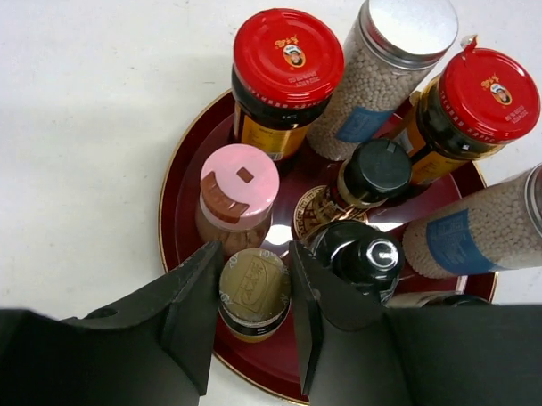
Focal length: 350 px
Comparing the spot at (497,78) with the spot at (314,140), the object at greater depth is the spot at (314,140).
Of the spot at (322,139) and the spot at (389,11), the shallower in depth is the spot at (389,11).
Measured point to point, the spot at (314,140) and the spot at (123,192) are 17.8 centimetres apart.
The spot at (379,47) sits 20.3 centimetres from the camera.
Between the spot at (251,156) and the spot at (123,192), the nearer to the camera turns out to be the spot at (251,156).
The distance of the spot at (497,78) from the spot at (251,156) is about 16.2 centimetres.
